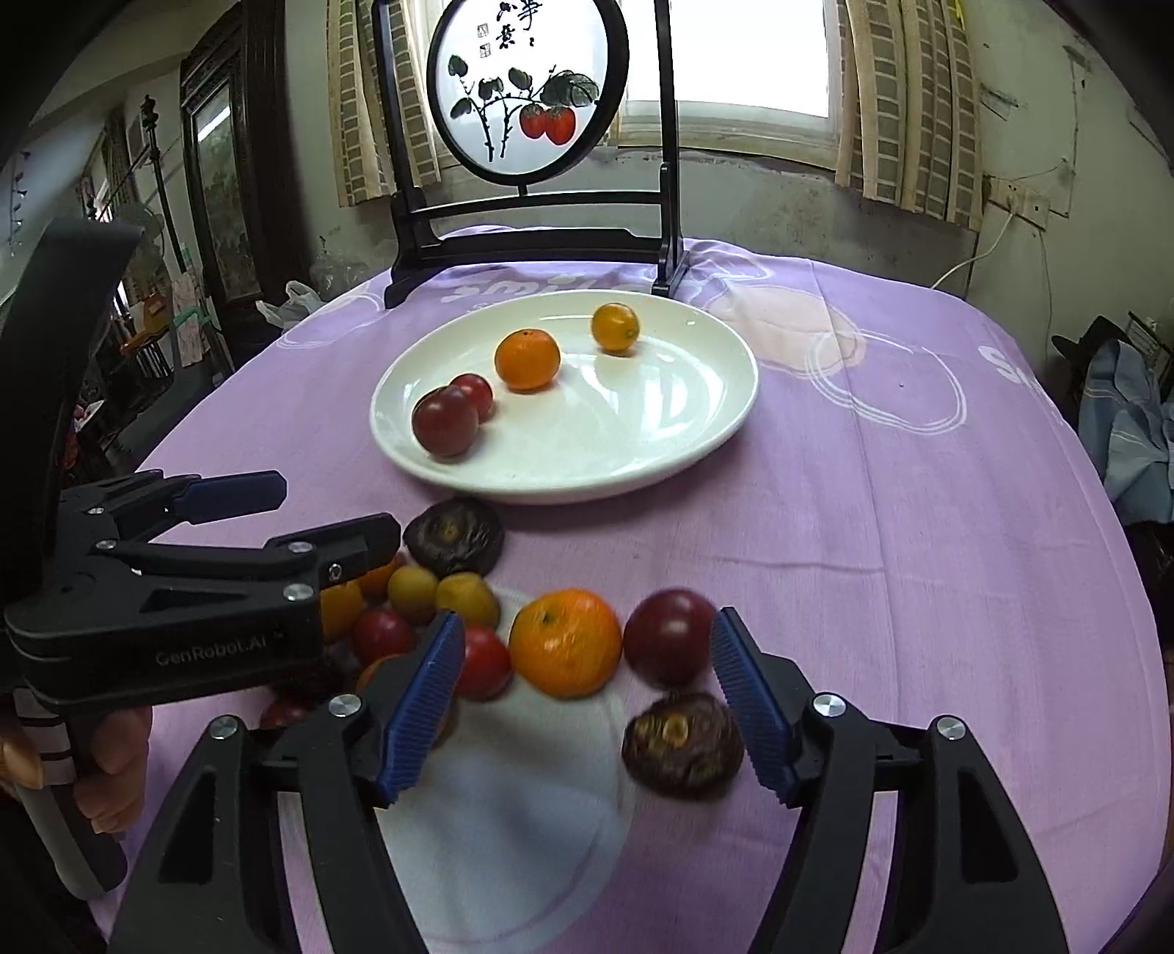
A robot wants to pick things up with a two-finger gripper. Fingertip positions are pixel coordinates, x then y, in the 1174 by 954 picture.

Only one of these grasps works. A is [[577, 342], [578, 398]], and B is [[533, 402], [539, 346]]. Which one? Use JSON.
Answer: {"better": "B", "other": "slips"}

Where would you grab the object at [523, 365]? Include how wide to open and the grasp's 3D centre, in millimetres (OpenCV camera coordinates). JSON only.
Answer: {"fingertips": [[487, 379], [572, 369]], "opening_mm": 61, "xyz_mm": [-42, -88, 306]}

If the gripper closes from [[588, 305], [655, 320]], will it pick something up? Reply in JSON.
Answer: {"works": false, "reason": "misses"}

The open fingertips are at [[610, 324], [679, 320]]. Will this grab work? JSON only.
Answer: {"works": false, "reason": "finger_hits_object"}

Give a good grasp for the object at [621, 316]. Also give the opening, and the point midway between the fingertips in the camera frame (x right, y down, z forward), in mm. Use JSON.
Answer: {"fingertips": [[580, 338], [652, 334]], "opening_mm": 57, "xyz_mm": [21, -128, 335]}

